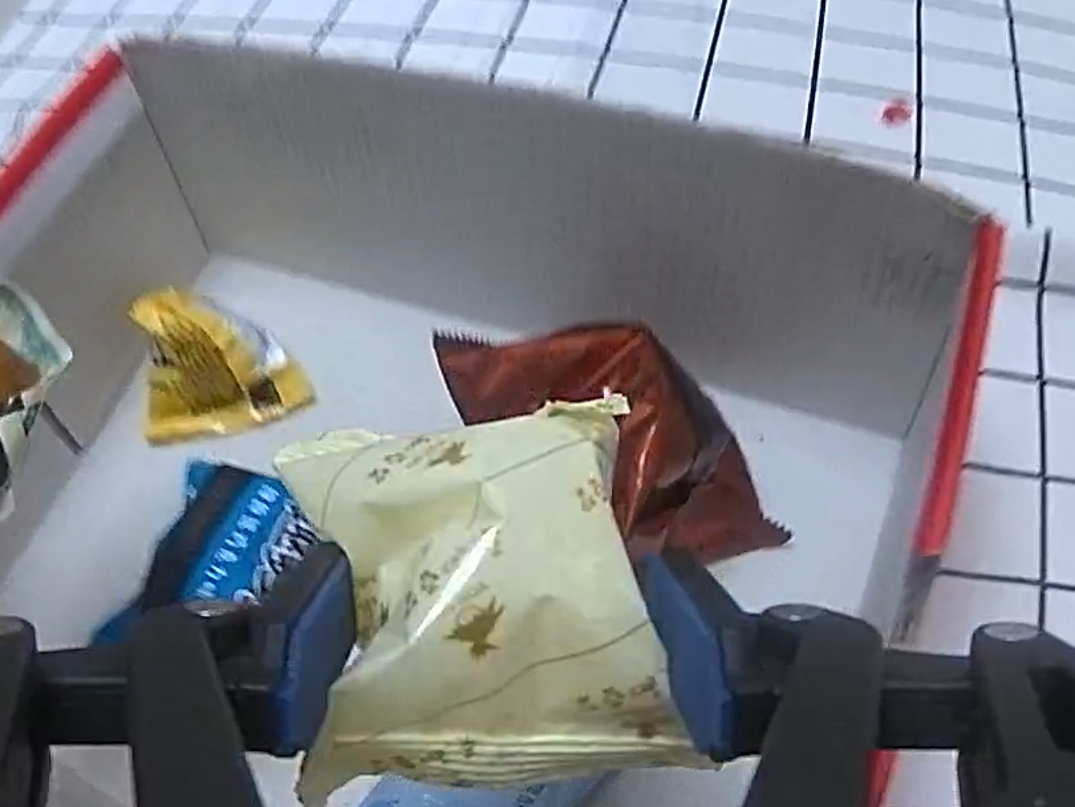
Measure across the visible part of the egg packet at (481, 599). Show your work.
Real size: about 5.2 cm
Endpoints: (461, 429), (504, 786)
Size in pixels = sqrt((504 - 461)^2 + (786 - 429)^2) = 360 px
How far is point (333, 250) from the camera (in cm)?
35.5
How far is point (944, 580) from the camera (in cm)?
27.8
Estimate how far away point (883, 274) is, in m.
0.25
